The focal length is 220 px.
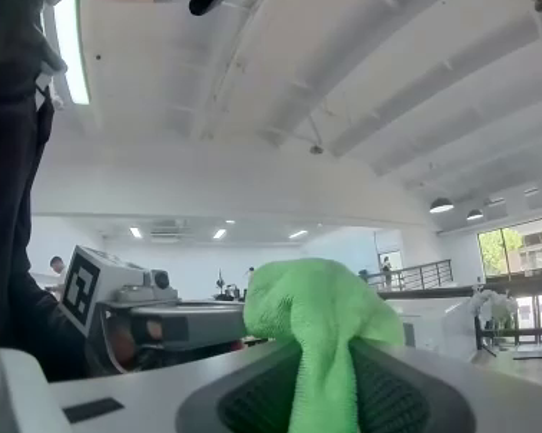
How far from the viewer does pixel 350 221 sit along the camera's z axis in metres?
4.125

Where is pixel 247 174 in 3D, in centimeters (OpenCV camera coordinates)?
(-39.4, -68.9, 360.9)

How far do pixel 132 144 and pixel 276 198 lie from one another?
7.884 feet

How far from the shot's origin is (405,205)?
184.36 inches

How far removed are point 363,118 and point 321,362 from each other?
13.336 ft

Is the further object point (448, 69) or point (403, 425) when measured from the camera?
point (448, 69)

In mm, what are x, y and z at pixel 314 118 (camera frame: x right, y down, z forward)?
(667, -1640, 3413)

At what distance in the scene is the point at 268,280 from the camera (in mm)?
120

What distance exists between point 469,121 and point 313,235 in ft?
13.966

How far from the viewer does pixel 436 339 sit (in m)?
0.451

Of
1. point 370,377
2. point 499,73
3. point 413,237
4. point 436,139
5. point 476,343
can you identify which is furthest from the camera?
point 413,237

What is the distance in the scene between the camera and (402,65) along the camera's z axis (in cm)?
229.3

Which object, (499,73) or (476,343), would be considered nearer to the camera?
(476,343)

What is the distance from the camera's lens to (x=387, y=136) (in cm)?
369.1

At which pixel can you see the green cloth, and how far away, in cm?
[310,293], 10.4 cm

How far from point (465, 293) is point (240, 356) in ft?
3.466

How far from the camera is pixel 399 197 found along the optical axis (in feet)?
15.405

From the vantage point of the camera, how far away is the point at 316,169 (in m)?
4.056
